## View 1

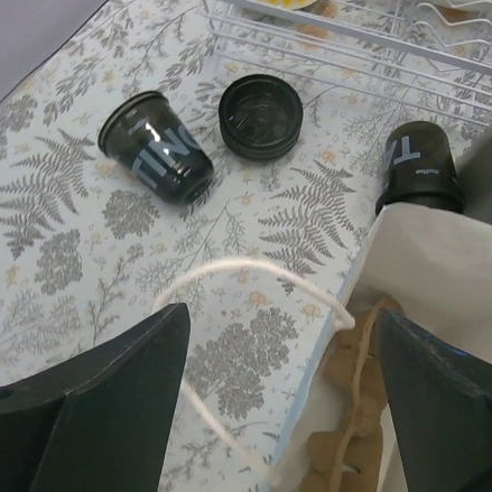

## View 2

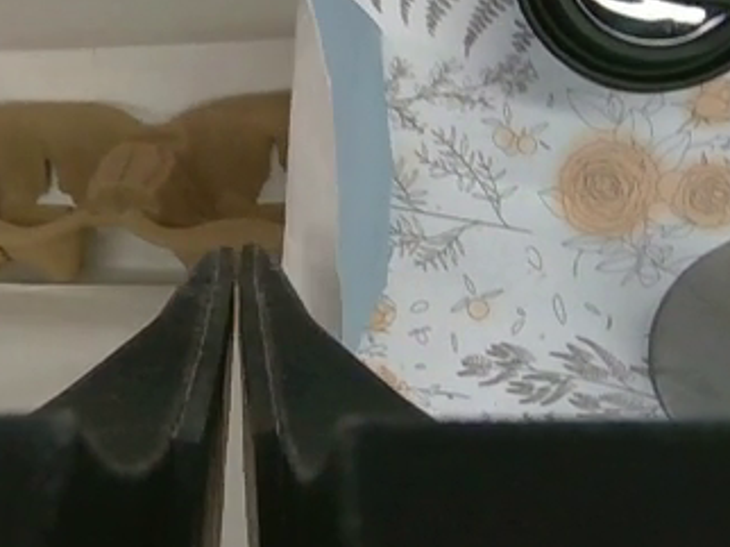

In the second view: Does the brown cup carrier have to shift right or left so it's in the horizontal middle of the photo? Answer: right
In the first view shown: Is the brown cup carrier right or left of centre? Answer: right
